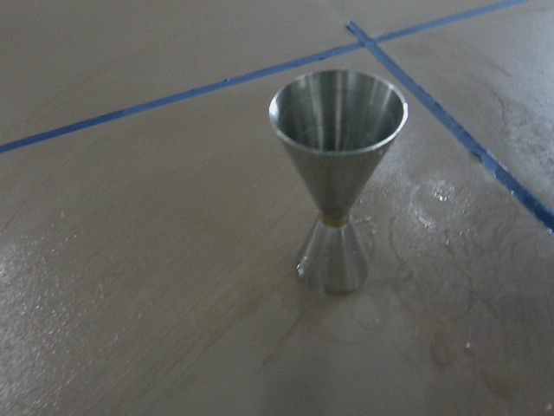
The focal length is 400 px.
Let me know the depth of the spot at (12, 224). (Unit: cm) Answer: 27.2 centimetres from the camera.
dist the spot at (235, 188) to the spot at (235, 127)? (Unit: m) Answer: Just about 0.061 metres.
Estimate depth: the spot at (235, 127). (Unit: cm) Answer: I'd say 31.1 centimetres.
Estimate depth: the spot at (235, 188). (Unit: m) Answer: Somewhere near 0.274 metres.
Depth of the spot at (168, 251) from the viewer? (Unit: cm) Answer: Roughly 24.9 centimetres.
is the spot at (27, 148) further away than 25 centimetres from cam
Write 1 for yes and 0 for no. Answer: 1
